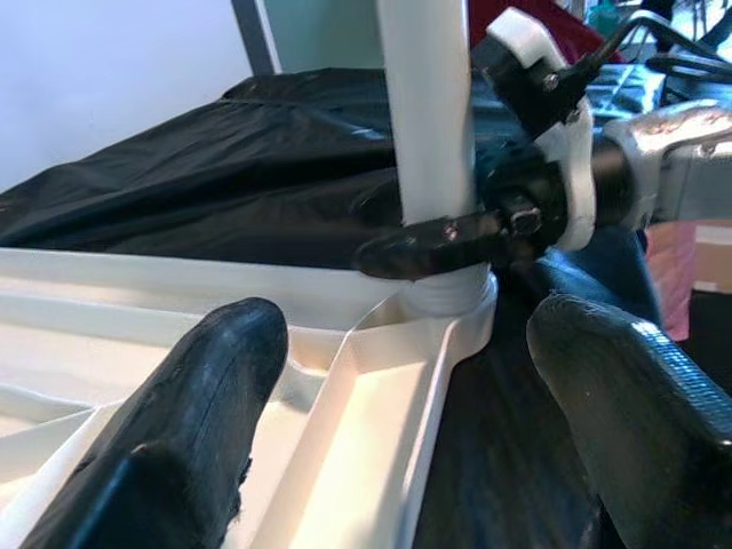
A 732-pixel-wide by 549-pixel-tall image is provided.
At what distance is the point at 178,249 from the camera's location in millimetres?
365

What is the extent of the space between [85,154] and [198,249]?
14.39 inches

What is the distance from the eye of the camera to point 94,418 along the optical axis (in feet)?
0.651

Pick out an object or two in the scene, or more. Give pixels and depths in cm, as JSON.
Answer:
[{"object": "white table leg", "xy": [426, 114], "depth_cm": 20.2}, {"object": "white tabletop underside", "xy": [344, 379], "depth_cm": 22.7}]

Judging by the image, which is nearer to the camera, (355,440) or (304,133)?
(355,440)

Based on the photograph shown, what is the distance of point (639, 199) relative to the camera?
235 millimetres

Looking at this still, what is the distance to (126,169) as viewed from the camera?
0.508 m

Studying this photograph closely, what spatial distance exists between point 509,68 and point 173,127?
572 mm

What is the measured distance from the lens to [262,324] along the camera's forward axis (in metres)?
0.090

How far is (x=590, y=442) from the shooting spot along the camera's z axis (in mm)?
83

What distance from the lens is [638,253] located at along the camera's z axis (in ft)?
0.954

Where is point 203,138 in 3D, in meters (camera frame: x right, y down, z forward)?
(-0.213, -0.174, 0.586)

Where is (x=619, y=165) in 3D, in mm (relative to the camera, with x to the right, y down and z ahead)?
(121, -55, 230)

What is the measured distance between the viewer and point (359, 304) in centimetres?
26.6

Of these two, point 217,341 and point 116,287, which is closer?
point 217,341

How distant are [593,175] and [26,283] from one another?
384mm

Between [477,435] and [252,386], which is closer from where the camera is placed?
[252,386]
